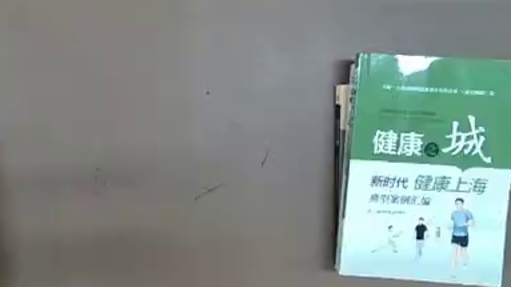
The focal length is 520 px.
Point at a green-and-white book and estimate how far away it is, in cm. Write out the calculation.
Pixel: (434, 168)
Edges: (415, 280), (433, 57)
Span in the image = √((433 - 415)² + (280 - 57)²) = 224 px
Actual span ≈ 23.9 cm
Distance = focal length · actual span / span in the image = 520 · 23.9 / 224 = 55.5 cm
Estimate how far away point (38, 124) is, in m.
0.602
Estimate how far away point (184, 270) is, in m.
0.611
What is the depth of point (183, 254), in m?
0.609
